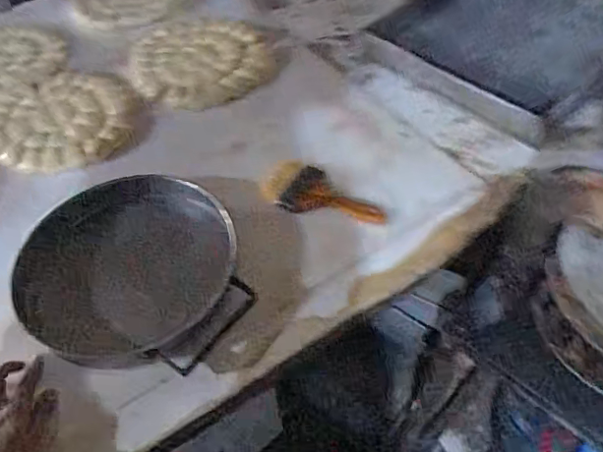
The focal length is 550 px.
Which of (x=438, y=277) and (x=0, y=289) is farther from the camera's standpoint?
(x=438, y=277)

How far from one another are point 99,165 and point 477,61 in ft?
2.846

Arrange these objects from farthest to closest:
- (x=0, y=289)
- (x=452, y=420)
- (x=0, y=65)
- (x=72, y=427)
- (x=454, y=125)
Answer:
(x=452, y=420) → (x=0, y=65) → (x=454, y=125) → (x=0, y=289) → (x=72, y=427)

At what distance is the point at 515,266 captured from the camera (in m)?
0.936

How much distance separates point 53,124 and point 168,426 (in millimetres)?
622

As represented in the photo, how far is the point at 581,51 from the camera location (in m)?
1.143

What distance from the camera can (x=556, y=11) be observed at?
1130mm

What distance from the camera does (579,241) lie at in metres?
0.807

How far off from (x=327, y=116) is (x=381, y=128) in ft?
0.355

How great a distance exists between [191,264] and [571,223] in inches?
22.45

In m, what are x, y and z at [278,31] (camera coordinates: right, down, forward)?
(-0.051, -0.442, 1.245)

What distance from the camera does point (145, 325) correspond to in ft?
2.555

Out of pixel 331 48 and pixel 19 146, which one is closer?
pixel 19 146

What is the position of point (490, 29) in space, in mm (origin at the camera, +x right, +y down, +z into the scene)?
(416, -433, 1208)

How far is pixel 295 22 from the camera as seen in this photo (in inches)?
47.77

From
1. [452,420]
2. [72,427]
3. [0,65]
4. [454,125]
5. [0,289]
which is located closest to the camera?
[72,427]

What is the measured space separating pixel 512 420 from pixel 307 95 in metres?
0.979

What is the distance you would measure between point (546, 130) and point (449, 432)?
35.16 inches

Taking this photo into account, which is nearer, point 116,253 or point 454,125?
point 116,253

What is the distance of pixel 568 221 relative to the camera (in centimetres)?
81.6

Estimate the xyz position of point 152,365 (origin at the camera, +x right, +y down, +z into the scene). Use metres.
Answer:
(-0.198, 0.186, 0.731)

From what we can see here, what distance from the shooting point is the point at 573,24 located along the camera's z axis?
1.115 metres

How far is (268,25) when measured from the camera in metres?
1.279
